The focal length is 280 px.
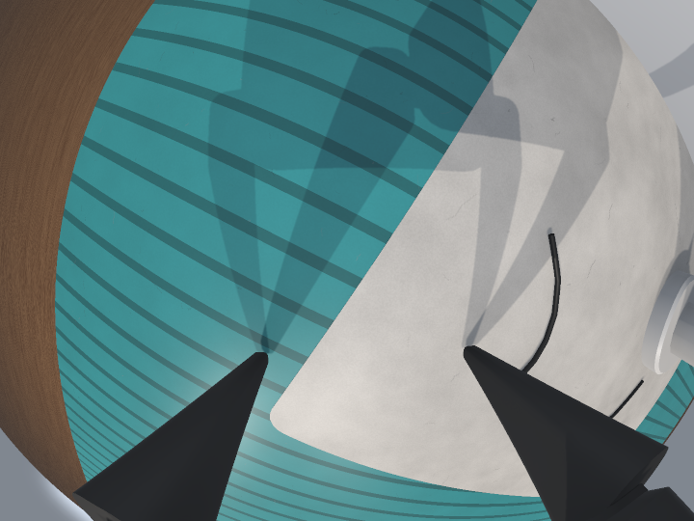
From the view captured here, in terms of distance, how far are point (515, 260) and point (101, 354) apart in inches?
9.44

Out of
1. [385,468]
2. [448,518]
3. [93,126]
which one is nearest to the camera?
[93,126]

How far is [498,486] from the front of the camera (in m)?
0.155

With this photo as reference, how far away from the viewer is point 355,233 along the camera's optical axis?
0.113 m

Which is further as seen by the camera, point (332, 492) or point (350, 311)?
point (332, 492)

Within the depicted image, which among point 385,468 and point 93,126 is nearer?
point 93,126

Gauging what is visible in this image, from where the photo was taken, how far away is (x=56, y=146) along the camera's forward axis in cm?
66.4

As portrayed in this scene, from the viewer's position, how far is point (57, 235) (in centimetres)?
74.2

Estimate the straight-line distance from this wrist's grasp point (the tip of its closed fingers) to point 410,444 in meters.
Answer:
0.070

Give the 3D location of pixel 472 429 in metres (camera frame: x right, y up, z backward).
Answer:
(0.075, -0.101, -0.137)

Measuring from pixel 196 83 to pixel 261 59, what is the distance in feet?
0.104

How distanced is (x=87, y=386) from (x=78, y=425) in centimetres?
7.8

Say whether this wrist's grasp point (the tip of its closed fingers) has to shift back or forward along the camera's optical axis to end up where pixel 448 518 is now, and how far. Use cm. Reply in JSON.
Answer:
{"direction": "forward", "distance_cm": 4.3}

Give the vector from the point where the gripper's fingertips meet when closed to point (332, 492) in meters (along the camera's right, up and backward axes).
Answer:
(-0.020, -0.114, -0.027)

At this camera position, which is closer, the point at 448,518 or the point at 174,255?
the point at 174,255

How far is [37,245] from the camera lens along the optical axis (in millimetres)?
745

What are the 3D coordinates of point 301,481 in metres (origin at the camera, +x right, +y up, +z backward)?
(-0.030, -0.144, -0.145)

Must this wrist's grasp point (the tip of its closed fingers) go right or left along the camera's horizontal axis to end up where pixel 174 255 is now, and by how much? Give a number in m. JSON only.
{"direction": "left", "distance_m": 0.088}

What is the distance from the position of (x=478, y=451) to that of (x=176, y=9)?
1.023ft

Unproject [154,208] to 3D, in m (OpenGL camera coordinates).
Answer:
(-0.088, 0.024, -0.109)

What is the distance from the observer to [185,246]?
4.43 inches

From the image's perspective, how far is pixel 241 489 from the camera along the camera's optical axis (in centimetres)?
14.8

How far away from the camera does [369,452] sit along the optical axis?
0.454ft

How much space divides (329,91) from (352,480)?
21.5cm

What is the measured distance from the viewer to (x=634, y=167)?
0.105m

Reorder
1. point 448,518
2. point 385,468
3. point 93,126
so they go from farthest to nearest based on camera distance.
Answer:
1. point 448,518
2. point 385,468
3. point 93,126

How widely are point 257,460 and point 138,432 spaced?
0.094 m
